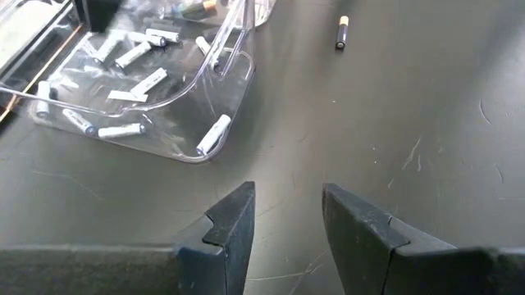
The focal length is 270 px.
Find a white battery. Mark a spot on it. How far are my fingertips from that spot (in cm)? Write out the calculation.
Where the fingertips would meet: at (289, 196), depth ≈ 11.0 cm
White battery: at (212, 136), depth ≈ 25.5 cm
Forward = object depth - fingertip depth = 25.5 - 11.0 = 14.5 cm
Right of the fingertips ≈ -6.1 cm
Down from the fingertips ≈ -3.2 cm
Straight-line distance = sqrt(forward^2 + right^2 + down^2) = sqrt(14.5^2 + (-6.1)^2 + (-3.2)^2) = 16.1 cm
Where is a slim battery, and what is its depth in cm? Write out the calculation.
Location: (132, 129)
Edge pixels: (98, 134), (144, 127)
Size in pixels = sqrt((144 - 98)^2 + (134 - 127)^2) = 47 px
Physical size ≈ 4.8 cm
Distance = focal length * physical size / size in pixels = 270 * 4.8 / 47 = 27.6 cm
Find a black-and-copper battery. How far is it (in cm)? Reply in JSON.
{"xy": [343, 20], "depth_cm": 31.8}
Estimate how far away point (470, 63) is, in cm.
28.4
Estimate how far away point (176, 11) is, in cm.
35.1
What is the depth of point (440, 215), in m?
0.218
